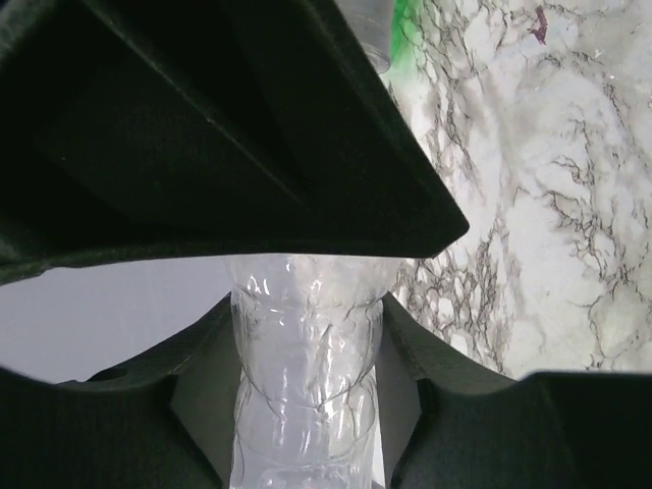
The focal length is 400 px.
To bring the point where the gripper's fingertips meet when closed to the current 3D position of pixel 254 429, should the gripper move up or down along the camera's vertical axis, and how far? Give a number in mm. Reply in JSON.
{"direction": "down", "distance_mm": 38}

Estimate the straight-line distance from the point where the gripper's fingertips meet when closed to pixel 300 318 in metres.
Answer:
0.033

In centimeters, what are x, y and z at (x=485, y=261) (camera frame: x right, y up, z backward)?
(15.1, -1.1, -38.4)

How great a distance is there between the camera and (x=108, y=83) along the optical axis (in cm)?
6.1

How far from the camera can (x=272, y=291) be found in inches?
4.50

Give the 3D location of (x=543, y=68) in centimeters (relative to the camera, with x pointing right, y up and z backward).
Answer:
(16.7, 14.1, -30.8)

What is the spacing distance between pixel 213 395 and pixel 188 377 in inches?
0.75

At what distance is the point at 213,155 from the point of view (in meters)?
0.070

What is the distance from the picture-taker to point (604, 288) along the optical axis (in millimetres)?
301

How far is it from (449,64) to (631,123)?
168mm

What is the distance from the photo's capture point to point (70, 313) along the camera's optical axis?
1.830 ft

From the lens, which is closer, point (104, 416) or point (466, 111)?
point (104, 416)

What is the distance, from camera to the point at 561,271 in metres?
0.325

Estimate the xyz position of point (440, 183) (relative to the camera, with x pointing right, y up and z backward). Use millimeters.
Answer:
(23, 13, -82)

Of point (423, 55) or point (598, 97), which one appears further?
point (423, 55)

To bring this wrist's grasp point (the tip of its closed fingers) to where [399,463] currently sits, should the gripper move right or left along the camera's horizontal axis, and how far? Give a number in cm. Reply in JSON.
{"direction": "right", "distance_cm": 2.3}

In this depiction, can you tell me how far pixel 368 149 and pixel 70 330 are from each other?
0.622 m

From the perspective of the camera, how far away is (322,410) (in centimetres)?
12.4

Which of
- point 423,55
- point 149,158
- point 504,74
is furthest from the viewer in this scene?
point 423,55

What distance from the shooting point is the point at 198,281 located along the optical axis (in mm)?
655

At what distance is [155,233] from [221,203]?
0.014 m

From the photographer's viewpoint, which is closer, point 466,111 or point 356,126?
point 356,126

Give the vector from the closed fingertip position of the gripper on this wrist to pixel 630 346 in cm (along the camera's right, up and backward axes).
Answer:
(23.0, -5.4, -14.4)

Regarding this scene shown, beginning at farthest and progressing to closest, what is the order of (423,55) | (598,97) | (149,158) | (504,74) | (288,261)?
(423,55)
(504,74)
(598,97)
(288,261)
(149,158)

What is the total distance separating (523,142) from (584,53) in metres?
0.073

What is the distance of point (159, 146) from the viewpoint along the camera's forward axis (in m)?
0.067
